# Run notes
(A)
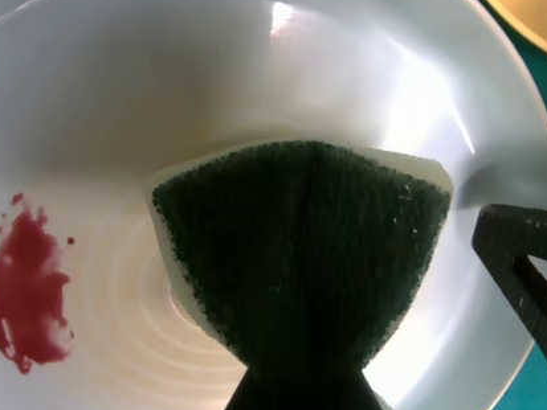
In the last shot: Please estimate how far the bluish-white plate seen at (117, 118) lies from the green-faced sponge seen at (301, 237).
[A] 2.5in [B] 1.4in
[A]
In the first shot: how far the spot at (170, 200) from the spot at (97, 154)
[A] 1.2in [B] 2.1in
[B]
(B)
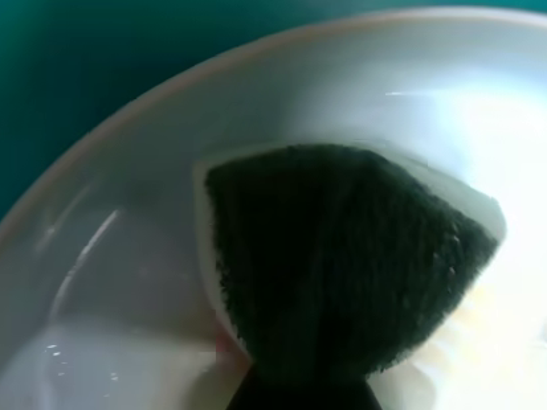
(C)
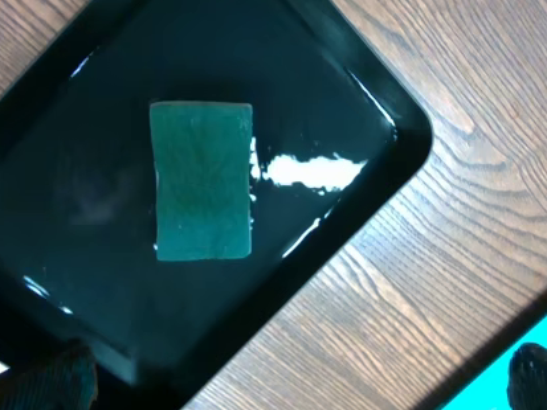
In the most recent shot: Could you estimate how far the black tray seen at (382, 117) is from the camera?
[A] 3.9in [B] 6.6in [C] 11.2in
[C]
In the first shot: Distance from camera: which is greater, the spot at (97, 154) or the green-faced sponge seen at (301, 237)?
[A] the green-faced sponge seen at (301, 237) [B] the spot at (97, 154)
[B]
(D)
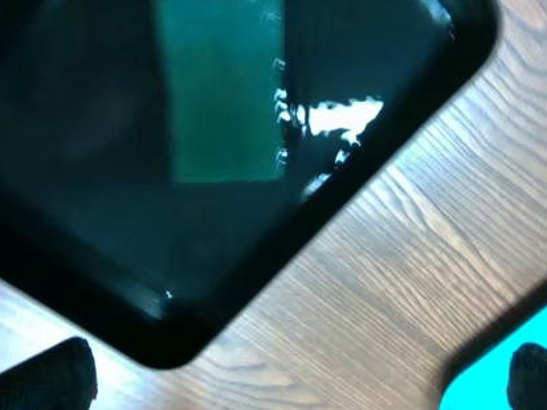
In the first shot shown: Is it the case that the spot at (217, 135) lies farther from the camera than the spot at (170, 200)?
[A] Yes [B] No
[A]
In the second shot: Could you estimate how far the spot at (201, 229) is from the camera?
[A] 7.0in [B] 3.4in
[B]
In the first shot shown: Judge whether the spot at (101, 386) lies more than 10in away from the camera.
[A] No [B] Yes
[A]
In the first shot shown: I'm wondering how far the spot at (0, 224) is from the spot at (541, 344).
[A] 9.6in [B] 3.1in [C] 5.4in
[C]
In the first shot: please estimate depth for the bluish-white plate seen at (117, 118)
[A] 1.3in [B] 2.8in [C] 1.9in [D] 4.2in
[D]
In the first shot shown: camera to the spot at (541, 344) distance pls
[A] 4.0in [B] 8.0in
[A]
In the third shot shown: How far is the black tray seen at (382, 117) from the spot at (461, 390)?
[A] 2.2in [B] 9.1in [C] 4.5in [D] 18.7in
[B]
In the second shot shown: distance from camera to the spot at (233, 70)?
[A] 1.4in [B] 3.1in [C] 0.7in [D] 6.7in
[B]
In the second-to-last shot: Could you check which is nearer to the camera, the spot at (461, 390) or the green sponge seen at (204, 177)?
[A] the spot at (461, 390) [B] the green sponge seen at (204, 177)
[B]
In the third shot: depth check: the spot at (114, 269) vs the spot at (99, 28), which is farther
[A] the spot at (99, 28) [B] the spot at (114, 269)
[B]
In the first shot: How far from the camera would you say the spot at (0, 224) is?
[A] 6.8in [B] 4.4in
[B]
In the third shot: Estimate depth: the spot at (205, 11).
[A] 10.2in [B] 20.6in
[A]
